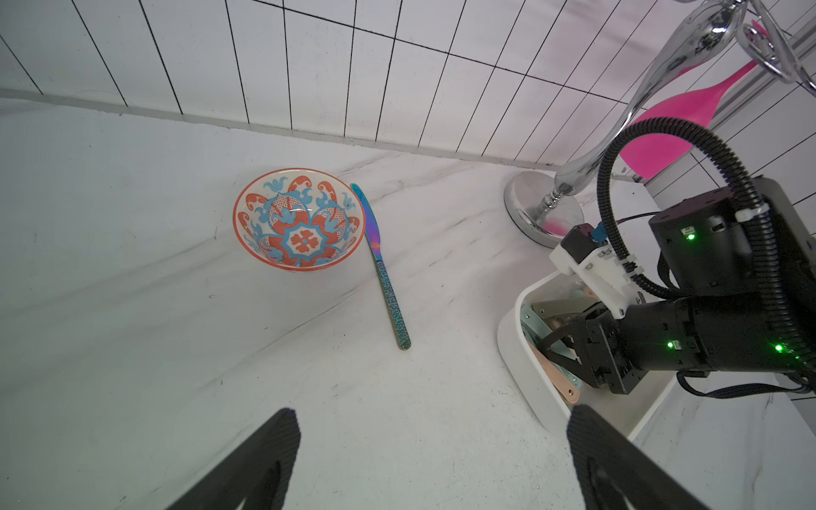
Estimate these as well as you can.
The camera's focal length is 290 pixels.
measured fingertip distance to the small patterned bowl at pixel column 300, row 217:
293 mm
tool tip to the iridescent table knife along axis:
242 mm
the iridescent table knife lateral side relative to the gripper:
left
